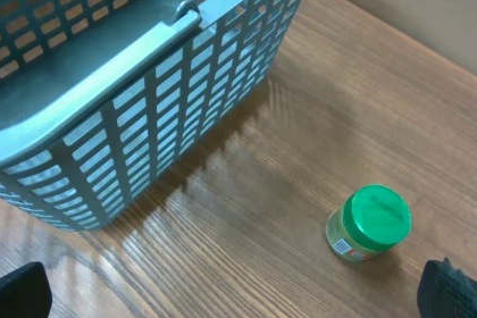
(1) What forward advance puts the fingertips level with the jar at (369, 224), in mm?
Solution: 234 mm
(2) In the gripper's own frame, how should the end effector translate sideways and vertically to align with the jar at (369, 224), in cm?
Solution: right by 13.6 cm; down by 15.9 cm
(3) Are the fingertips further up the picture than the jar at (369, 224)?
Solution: no
